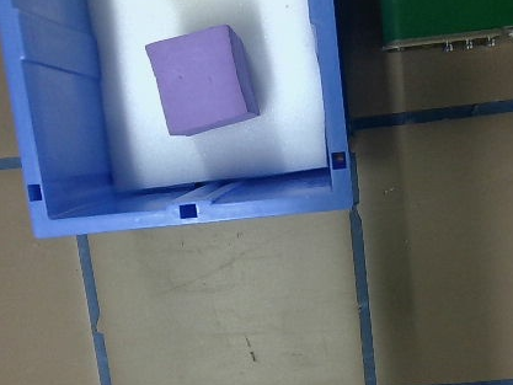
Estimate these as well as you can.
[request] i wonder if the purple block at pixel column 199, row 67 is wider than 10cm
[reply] no
